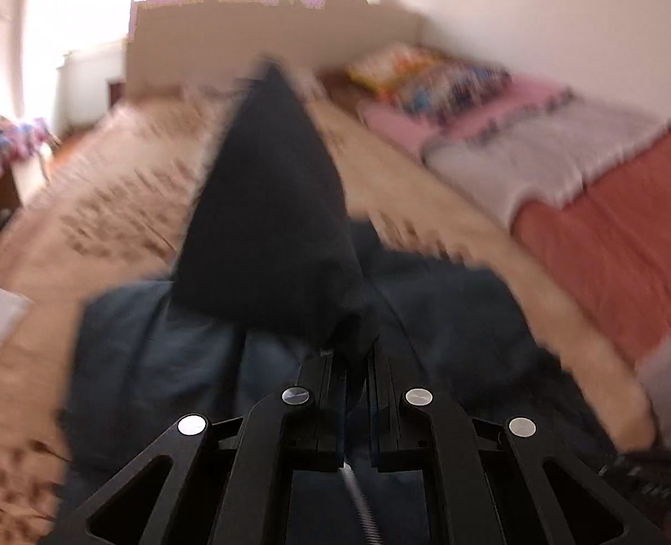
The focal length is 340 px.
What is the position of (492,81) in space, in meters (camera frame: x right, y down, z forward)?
(0.538, -0.657, 0.929)

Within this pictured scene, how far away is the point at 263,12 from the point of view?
1.356m

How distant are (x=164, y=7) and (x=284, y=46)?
735 mm

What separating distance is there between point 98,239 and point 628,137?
1.258 meters

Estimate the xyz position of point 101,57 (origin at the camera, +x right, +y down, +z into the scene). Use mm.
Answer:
(-2277, -1952, 2078)

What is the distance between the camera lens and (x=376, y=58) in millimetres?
1431

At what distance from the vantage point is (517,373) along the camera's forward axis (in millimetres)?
323

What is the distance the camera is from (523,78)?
951 mm

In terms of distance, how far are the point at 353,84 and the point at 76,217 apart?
1.385 metres

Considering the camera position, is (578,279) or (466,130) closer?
(578,279)

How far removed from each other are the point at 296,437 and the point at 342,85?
169.4 centimetres

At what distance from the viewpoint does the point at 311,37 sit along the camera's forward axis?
4.960 feet

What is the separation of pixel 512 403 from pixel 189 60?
1900 mm

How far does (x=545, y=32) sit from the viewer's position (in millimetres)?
904

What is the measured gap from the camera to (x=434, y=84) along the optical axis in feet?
3.294

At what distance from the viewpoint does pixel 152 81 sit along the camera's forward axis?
136.4cm

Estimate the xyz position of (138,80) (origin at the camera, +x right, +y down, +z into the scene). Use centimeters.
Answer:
(-107.3, -99.0, 133.6)

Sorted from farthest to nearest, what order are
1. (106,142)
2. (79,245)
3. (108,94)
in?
(108,94) → (106,142) → (79,245)

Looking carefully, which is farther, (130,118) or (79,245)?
(130,118)

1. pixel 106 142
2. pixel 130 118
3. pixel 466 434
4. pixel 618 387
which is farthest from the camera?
pixel 130 118

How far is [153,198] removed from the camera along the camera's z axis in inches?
23.42

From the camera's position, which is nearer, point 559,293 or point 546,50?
point 559,293

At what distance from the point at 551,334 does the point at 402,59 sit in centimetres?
142.8
